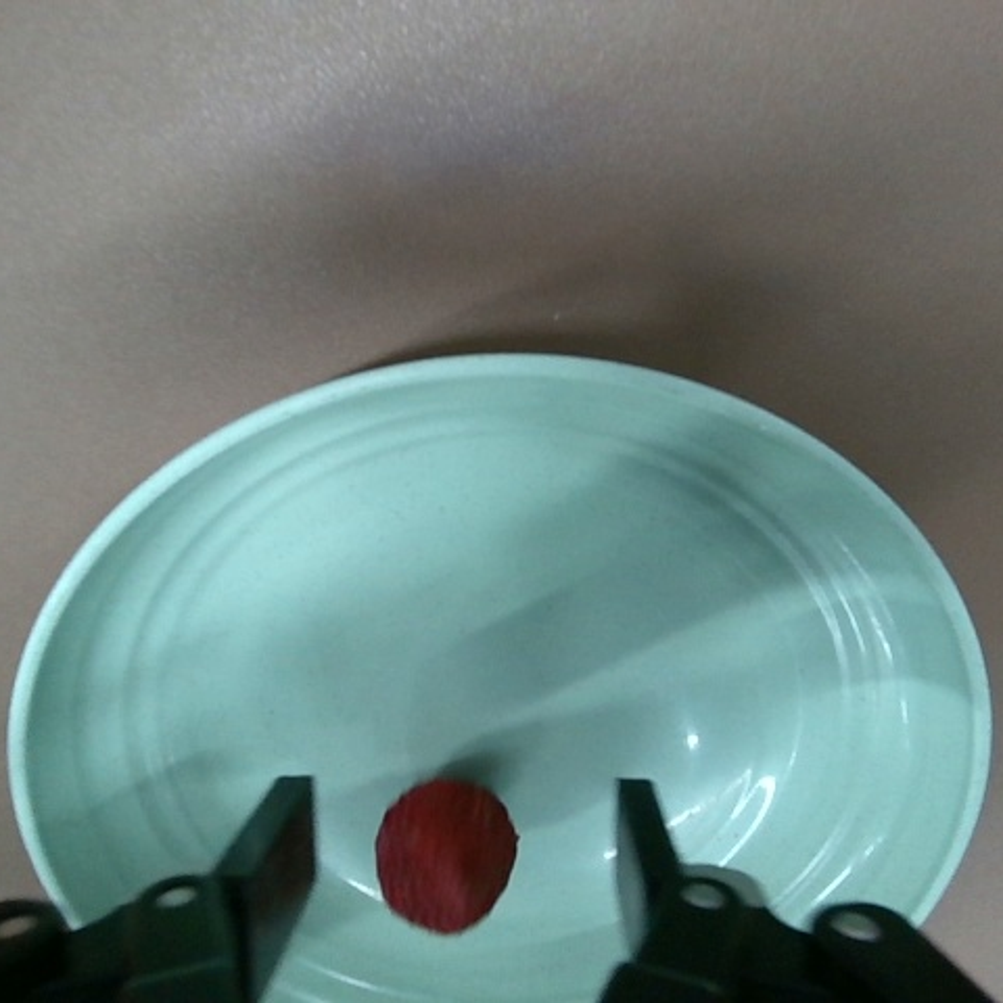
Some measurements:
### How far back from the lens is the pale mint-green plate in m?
0.168 metres.

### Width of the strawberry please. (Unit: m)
0.030 metres.

